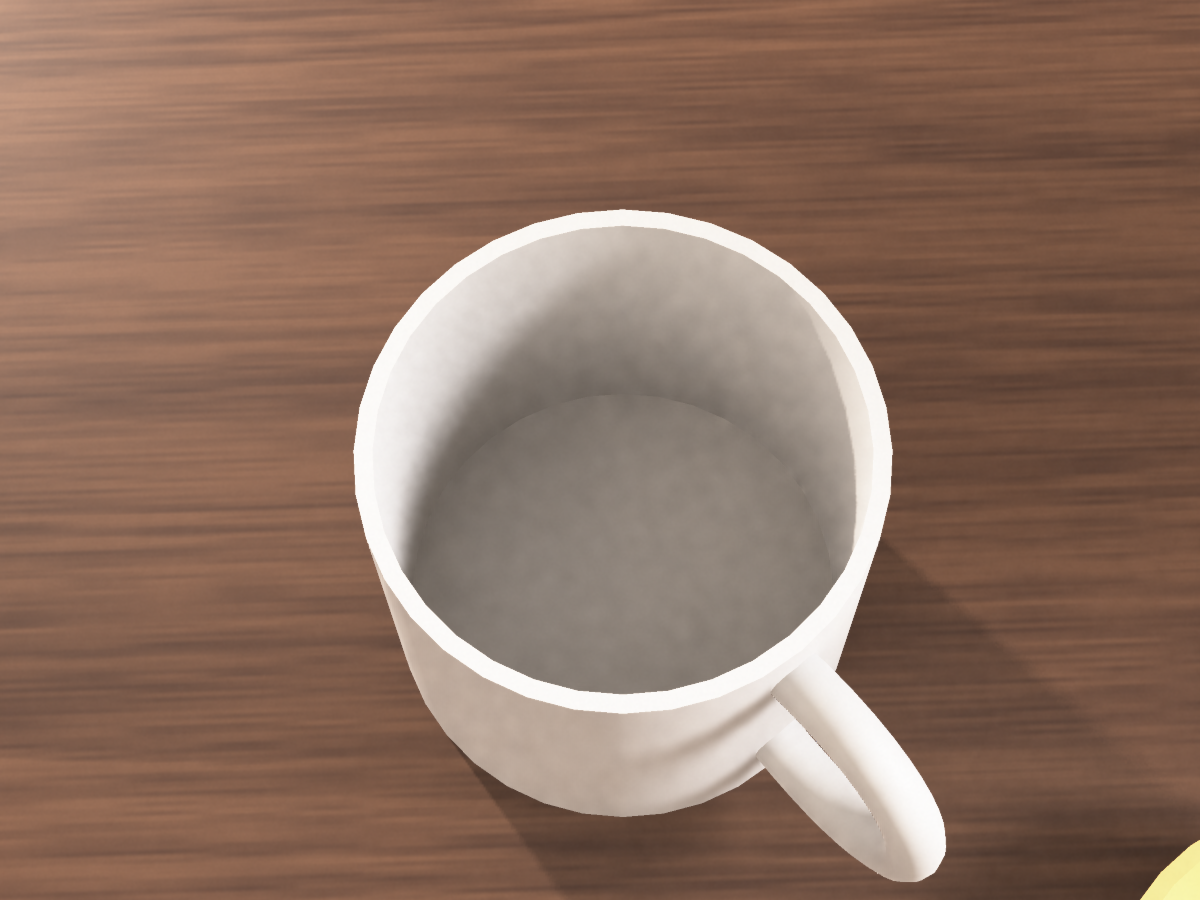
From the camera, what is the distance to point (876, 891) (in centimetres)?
41.1

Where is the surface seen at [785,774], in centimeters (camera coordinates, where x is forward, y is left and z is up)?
(39.7, -3.3, -5.8)

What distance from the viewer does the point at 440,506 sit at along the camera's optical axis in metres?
0.434

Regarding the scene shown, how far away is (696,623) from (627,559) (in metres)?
0.018

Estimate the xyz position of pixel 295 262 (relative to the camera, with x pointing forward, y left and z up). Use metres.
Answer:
(0.458, 0.062, 0.038)

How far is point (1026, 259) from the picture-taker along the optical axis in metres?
0.456

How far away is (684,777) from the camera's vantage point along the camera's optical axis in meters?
0.392

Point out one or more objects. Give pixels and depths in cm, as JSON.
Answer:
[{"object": "mug", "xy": [640, 526], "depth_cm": 43.2}]

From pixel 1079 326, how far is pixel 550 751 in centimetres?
15.0

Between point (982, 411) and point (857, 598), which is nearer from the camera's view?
point (857, 598)

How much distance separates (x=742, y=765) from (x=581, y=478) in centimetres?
6.8

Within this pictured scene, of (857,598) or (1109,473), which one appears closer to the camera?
(857,598)

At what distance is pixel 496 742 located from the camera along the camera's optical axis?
38.7 centimetres

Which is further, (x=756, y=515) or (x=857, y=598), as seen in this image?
(x=756, y=515)

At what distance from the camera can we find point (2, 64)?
0.475 metres

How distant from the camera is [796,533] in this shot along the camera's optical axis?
43.2 centimetres

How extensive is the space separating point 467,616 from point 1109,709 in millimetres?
123

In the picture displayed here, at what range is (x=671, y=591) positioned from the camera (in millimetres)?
428
